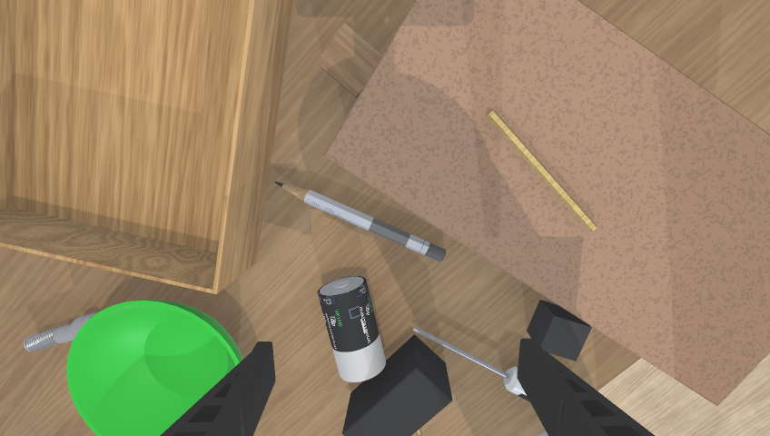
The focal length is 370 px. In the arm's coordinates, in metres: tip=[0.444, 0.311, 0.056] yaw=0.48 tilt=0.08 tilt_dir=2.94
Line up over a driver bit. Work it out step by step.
Driver bit: pixel (541, 170)
Spot straight below the gripper: (399, 260)
Offset right in the picture ≈ 0.057 m
Offset up in the picture ≈ 0.068 m
Picture right, in the arm's axes = (cos(yaw), sin(yaw)) = (cos(0.48), sin(0.48)) = (0.887, 0.462)
Picture up, in the arm's axes = (-sin(yaw), cos(yaw)) = (-0.462, 0.887)
Move = offset right × picture right + offset up × picture up = 0.057 × (0.887, 0.462) + 0.068 × (-0.462, 0.887) = (0.019, 0.087) m
New position = tip + move = (0.444, 0.311) + (0.019, 0.087) = (0.463, 0.398) m
Length of the move = √(0.019² + 0.087²) = 0.089 m
Lined up before moving (within 0.02 m)? 0.089 ≥ 0.02, so no
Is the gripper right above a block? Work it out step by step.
Block: pixel (558, 331)
Spot straight below the gripper: (399, 260)
Offset right in the picture ≈ 0.101 m
Offset up in the picture ≈ -0.038 m
Picture right, in the arm's axes = (cos(yaw), sin(yaw)) = (cos(0.48), sin(0.48)) = (0.887, 0.462)
Picture up, in the arm's axes = (-sin(yaw), cos(yaw)) = (-0.462, 0.887)
Move = offset right × picture right + offset up × picture up = 0.101 × (0.887, 0.462) + (-0.038) × (-0.462, 0.887) = (0.107, 0.013) m
New position = tip + move = (0.444, 0.311) + (0.107, 0.013) = (0.551, 0.324) m
Length of the move = √(0.107² + 0.013²) = 0.108 m
Lined up (within 0.02 m)? 0.108 ≥ 0.02, so no
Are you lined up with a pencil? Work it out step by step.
Pencil: pixel (367, 222)
Spot straight below the gripper: (399, 260)
Offset right in the picture ≈ -0.022 m
Offset up in the picture ≈ 0.029 m
Picture right, in the arm's axes = (cos(yaw), sin(yaw)) = (cos(0.48), sin(0.48)) = (0.887, 0.462)
Picture up, in the arm's axes = (-sin(yaw), cos(yaw)) = (-0.462, 0.887)
Move = offset right × picture right + offset up × picture up = -0.022 × (0.887, 0.462) + 0.029 × (-0.462, 0.887) = (-0.033, 0.016) m
New position = tip + move = (0.444, 0.311) + (-0.033, 0.016) = (0.411, 0.327) m
Length of the move = √((-0.033)² + 0.016²) = 0.037 m
Lined up (within 0.02 m)? 0.037 ≥ 0.02, so no
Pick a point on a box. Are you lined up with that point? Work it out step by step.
Box: pixel (399, 394)
Spot straight below the gripper: (399, 260)
Offset right in the picture ≈ 0.000 m
Offset up in the picture ≈ -0.073 m
Picture right, in the arm's axes = (cos(yaw), sin(yaw)) = (cos(0.48), sin(0.48)) = (0.887, 0.462)
Picture up, in the arm's axes = (-sin(yaw), cos(yaw)) = (-0.462, 0.887)
Move = offset right × picture right + offset up × picture up = 0.000 × (0.887, 0.462) + (-0.073) × (-0.462, 0.887) = (0.034, -0.065) m
New position = tip + move = (0.444, 0.311) + (0.034, -0.065) = (0.478, 0.246) m
Length of the move = √(0.034² + (-0.065)²) = 0.073 m
Lined up (within 0.02 m)? 0.073 ≥ 0.02, so no
